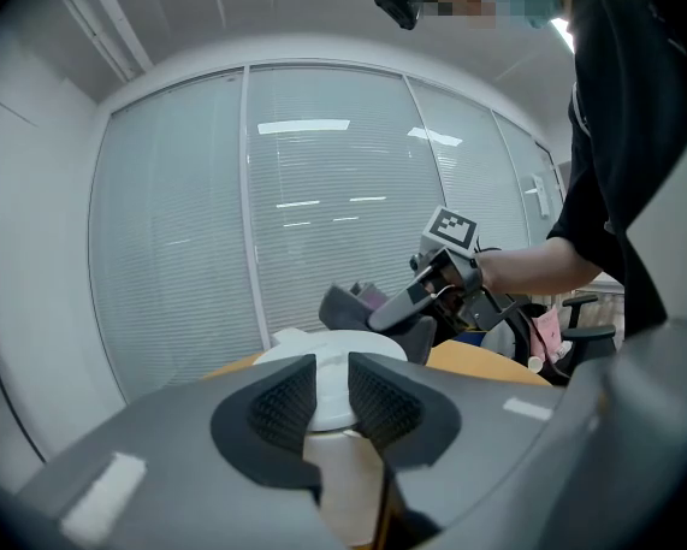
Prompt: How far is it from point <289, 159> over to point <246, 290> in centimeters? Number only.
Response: 65.1

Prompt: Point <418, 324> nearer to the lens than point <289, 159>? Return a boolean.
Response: true

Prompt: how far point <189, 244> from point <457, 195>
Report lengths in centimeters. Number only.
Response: 151.8

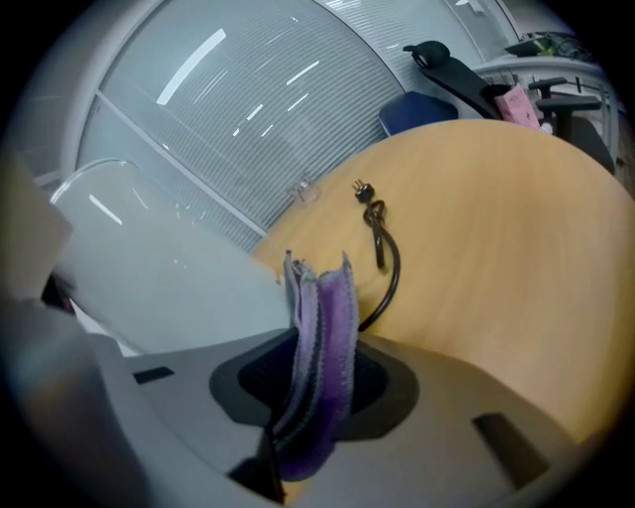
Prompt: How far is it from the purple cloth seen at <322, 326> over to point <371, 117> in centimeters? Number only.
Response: 87.3

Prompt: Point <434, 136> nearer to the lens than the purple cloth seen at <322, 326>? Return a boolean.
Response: false

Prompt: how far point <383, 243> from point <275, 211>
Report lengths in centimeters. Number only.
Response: 68.7

